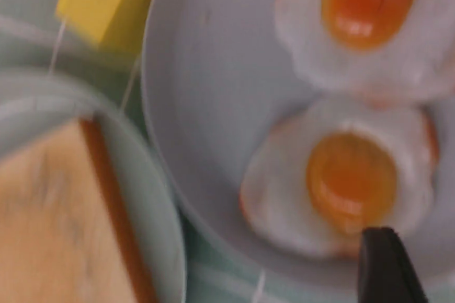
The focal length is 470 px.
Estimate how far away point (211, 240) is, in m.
0.240
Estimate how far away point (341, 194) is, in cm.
21.3
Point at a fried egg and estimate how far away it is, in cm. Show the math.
Position in the image: (339, 171)
Edge pixels: (248, 165), (433, 194)
Size in pixels = √((433 - 248)² + (194 - 165)²) = 187 px
Physical size ≈ 8.4 cm
Depth = focal length × physical size / size in pixels = 470 × 8.4 / 187 = 21.1 cm
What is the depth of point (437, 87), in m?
0.208
